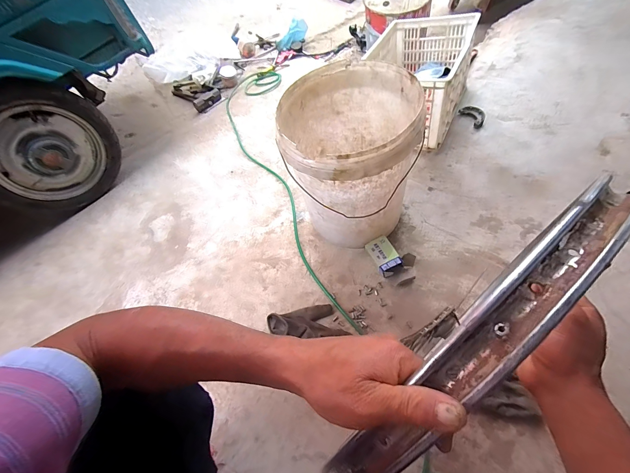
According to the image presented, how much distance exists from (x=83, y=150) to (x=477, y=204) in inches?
51.61

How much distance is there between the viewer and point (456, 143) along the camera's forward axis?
94.6 centimetres

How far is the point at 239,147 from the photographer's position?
116.4cm

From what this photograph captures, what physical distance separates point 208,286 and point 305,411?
411 millimetres

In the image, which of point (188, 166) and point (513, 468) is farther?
point (188, 166)

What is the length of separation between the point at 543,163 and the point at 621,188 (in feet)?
0.656

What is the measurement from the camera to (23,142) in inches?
37.39

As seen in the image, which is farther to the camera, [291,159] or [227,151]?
[227,151]

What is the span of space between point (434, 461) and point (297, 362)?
509mm

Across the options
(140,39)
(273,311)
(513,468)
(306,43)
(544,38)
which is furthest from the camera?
(306,43)

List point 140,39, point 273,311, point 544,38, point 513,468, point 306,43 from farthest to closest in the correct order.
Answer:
point 306,43 → point 544,38 → point 140,39 → point 273,311 → point 513,468

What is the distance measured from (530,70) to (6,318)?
1943 millimetres

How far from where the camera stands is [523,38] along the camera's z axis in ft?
3.953

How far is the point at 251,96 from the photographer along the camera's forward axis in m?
1.440

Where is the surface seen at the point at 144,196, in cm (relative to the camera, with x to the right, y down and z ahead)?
(-64.9, -15.1, 110.1)

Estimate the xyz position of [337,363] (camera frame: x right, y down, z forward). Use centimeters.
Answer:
(1.7, 9.5, 21.8)

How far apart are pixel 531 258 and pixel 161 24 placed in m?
2.726

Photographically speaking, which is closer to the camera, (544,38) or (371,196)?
(371,196)

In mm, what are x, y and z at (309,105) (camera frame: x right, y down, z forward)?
(-14, -319, 708)

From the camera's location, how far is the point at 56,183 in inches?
39.42

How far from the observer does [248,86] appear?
4.955 feet

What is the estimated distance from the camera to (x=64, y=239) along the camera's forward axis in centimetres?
101.9

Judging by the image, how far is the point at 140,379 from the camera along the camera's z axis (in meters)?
0.288
